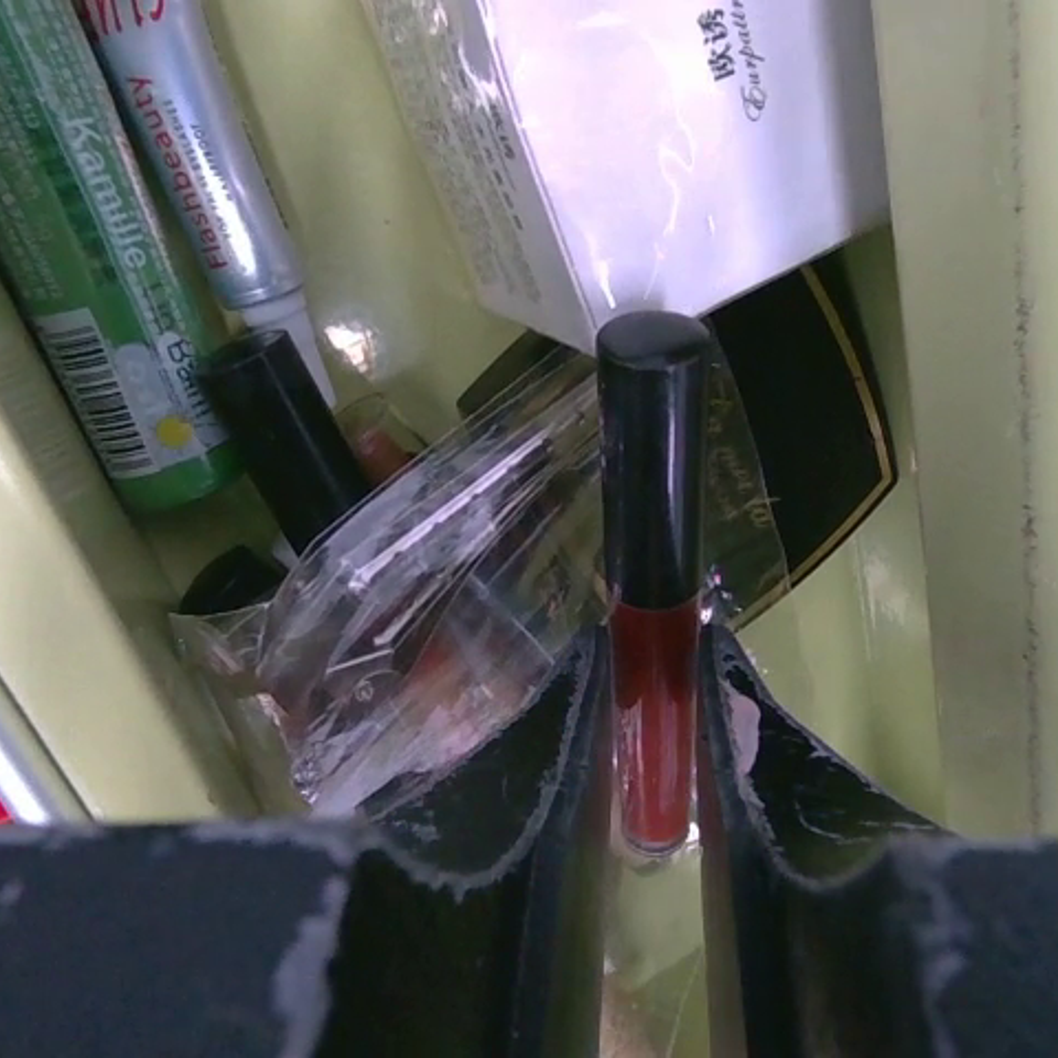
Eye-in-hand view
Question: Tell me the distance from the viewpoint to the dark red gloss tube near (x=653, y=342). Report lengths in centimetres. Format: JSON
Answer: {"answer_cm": 11.1}

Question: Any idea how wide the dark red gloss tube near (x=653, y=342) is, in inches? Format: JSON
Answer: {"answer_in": 0.5}

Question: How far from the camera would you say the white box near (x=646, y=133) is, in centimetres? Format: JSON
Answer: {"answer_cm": 11.0}

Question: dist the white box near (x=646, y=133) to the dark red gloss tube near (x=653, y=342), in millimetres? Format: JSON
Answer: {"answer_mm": 24}

